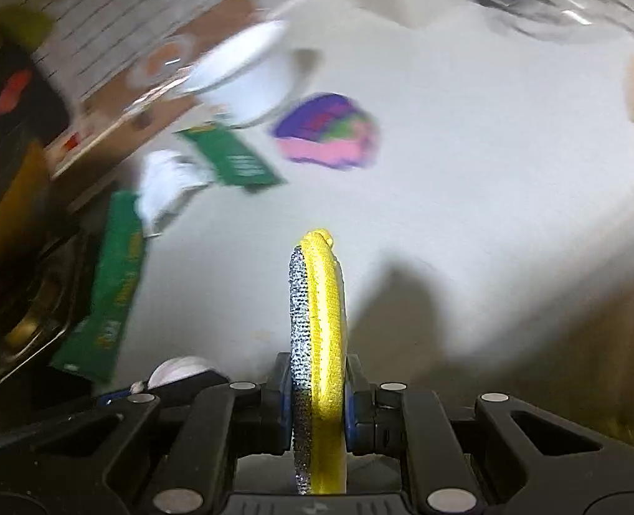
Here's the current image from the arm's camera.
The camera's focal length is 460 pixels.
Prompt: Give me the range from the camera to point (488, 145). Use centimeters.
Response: Around 31.1 centimeters

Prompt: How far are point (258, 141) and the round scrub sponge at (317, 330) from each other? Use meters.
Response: Around 0.406 meters

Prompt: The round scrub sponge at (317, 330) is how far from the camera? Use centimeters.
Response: Around 11.8 centimeters

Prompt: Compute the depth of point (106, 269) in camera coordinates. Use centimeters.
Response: Around 42.9 centimeters

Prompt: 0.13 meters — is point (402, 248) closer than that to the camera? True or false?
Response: False

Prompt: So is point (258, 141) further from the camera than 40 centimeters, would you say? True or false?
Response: True

